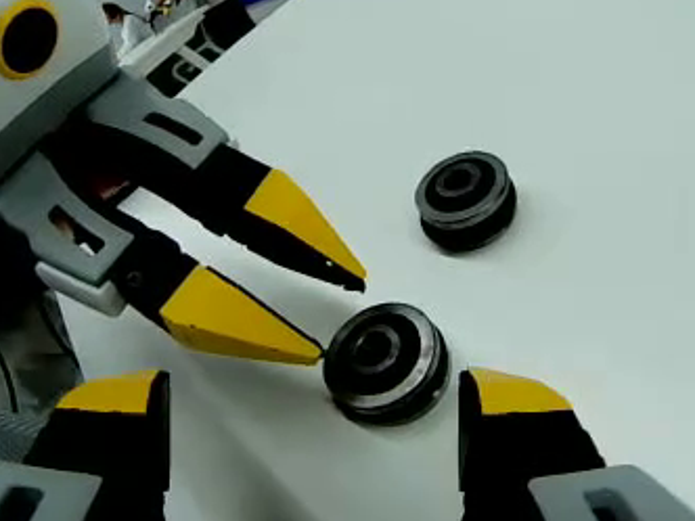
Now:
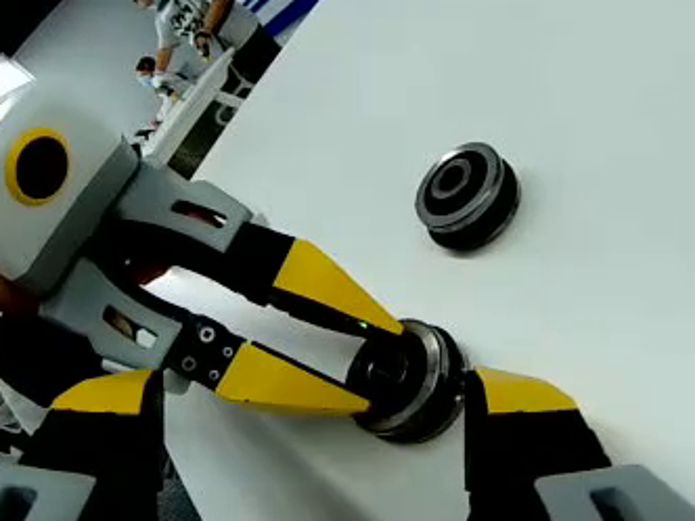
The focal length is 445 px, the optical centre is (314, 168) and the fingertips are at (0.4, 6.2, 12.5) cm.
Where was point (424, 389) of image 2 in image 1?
[416, 375]
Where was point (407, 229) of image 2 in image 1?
[397, 218]
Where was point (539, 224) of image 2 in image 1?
[536, 240]
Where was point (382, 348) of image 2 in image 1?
[371, 327]
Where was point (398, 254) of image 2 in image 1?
[391, 241]
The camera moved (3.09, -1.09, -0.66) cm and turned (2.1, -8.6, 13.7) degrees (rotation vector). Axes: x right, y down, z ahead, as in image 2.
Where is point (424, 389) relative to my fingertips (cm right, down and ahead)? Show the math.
Match in image 1: (416, 375)
Lens distortion: large, but it has little effect on this depth
With the camera's turn undone = (416, 375) rotated by (-2.1, 8.6, -13.7) degrees = (544, 367)
Parallax in x = 544 - 424 = 120 px
Pixels from centre = 544 - 314 = 230 px
Depth = (focal length * move right - pixels from centre * move ahead) / parallax = (445 * 3.09 - 230 * (-0.66)) / 120 = (1375.05 - (-151.8)) / 120 = 1526.85 / 120 = 12.7 cm
Right of the camera: about 3.6 cm
Down from the camera: about 7.1 cm
Offset = (right, down, depth) - fingertips = (3.6, 7.1, 12.7) - (0.4, 6.2, 12.5) = (3.2, 0.9, 0.2) cm
Would closing now pinch that exact spot? maybe
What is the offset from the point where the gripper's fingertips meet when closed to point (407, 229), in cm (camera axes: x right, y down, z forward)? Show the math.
Match in image 1: (397, 218)
Lens distortion: small
With the camera's turn undone = (397, 218) rotated by (-2.1, 8.6, -13.7) degrees = (481, 207)
Parallax in x = 481 - 407 = 74 px
Pixels from centre = 481 - 314 = 167 px
Depth = (focal length * move right - pixels from centre * move ahead) / parallax = (445 * 3.09 - 167 * (-0.66)) / 74 = (1375.05 - (-110.22)) / 74 = 1485.27 / 74 = 20.1 cm
Right of the camera = (x - centre x) * depth / focal length = (407 - 314) * 20.1 / 445 = 4.2 cm
Down from the camera = (y - centre y) * depth / focal length = (229 - 168) * 20.1 / 445 = 2.8 cm
Offset = (right, down, depth) - fingertips = (4.2, 2.8, 20.1) - (0.4, 6.2, 12.5) = (3.8, -3.4, 7.6) cm
Would closing now pinch that exact spot? no
